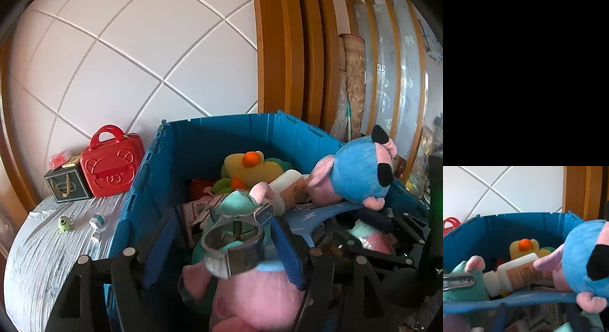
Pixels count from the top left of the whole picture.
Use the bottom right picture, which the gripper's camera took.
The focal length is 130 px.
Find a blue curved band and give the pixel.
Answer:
(503, 300)

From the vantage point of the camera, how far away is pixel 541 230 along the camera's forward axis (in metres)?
0.55

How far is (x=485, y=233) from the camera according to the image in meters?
0.55

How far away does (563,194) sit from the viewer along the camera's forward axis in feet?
2.23

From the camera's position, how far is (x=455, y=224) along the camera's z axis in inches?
26.41

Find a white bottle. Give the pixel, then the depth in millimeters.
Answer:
(517, 271), 204 millimeters

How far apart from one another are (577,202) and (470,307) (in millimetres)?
727

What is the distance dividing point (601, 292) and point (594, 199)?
685 millimetres

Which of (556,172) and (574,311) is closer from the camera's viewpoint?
(574,311)

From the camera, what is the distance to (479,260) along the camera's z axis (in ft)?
0.56

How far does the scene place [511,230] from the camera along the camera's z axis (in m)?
0.56

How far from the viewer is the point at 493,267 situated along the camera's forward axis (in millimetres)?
588

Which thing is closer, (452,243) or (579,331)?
(579,331)

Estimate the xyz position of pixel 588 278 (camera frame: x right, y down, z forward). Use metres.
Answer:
(0.053, 0.024, 0.097)

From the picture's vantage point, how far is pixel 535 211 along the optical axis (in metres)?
0.79

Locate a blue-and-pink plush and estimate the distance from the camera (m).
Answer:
(599,263), 0.077 m

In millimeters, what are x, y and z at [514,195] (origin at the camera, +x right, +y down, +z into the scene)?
(-75, -334, 745)

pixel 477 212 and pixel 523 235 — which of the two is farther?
pixel 477 212

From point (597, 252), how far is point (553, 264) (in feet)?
0.33

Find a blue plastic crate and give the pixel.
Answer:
(507, 226)

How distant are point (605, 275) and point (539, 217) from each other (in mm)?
481
